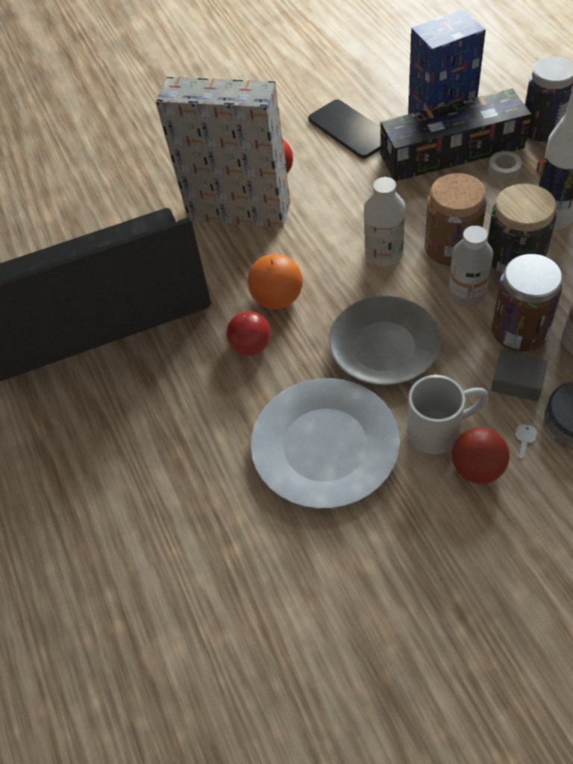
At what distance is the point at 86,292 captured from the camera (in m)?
0.997

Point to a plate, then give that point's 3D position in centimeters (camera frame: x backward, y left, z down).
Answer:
[384, 339], at (-107.4, -13.4, -5.8)

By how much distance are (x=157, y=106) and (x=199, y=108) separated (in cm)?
6.0

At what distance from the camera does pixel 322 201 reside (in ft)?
4.074

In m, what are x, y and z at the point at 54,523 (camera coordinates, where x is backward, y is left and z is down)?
(-0.972, 0.287, 0.175)

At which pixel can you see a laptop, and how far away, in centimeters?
[98,290], 100.3 centimeters

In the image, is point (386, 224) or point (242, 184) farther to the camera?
point (242, 184)

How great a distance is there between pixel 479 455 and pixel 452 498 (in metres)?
0.072

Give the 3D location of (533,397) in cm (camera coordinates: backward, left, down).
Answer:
(-99.5, -31.4, 1.9)

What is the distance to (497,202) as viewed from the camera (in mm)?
1061

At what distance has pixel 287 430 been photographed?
100.9cm

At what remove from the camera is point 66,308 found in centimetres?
101.1

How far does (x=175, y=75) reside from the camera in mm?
1465

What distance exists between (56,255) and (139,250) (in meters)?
0.309

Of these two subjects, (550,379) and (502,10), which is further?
(502,10)

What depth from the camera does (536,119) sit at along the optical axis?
1.232m

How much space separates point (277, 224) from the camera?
3.980 ft

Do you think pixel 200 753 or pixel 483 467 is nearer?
pixel 200 753

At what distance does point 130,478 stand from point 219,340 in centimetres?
23.6
